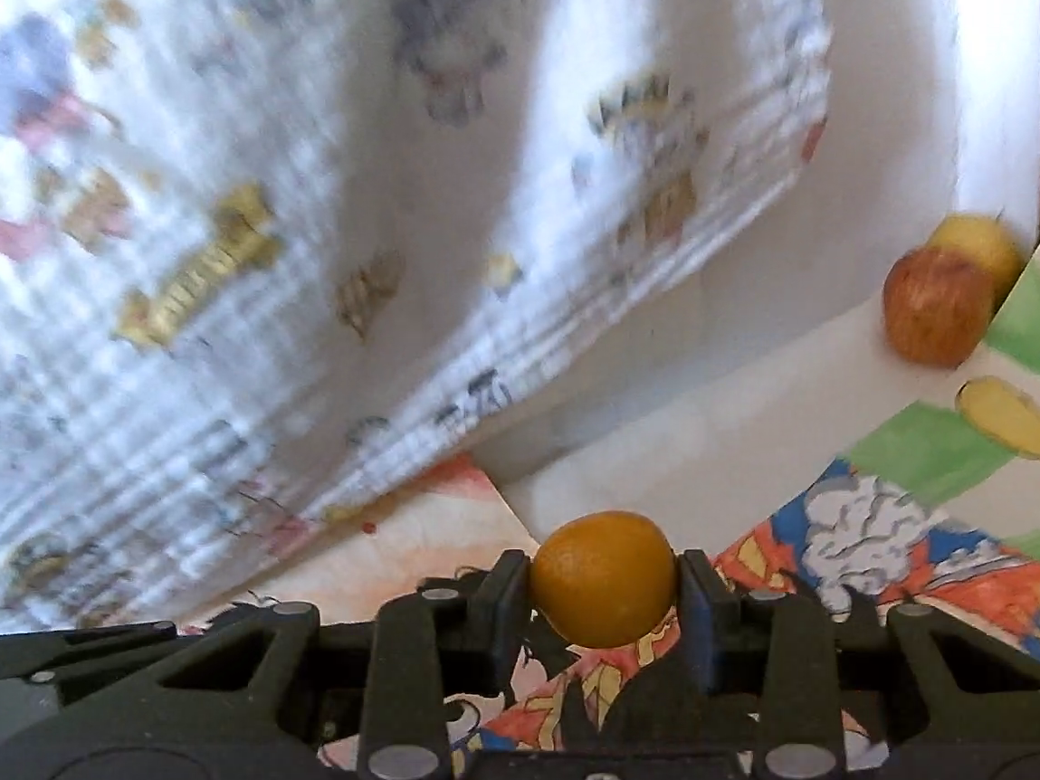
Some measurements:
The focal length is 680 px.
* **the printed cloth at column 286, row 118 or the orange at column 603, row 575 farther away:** the printed cloth
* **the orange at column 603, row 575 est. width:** 1.2 in
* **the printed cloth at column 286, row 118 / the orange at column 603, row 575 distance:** 6.6 in
